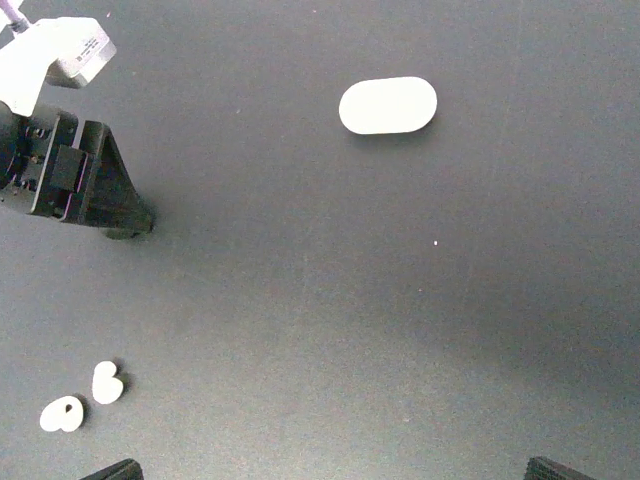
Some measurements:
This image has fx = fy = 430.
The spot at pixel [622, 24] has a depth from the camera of 28.2 cm.
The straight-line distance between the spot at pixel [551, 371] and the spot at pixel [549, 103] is 16.8 cm.
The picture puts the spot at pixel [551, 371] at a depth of 21.9 cm.
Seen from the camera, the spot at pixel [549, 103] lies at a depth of 27.7 cm.
